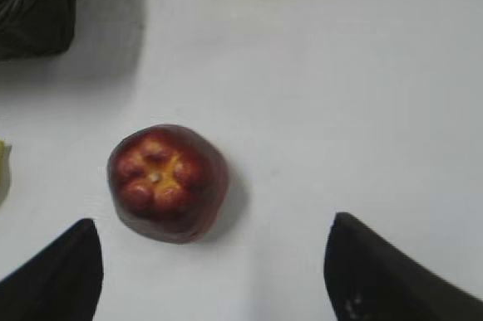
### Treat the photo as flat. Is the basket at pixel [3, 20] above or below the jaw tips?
Above.

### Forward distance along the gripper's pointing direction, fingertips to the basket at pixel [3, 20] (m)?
Around 0.125 meters.

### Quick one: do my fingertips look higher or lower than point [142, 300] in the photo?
Higher.

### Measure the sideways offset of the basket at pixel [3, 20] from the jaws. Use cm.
Left 10.5 centimeters.

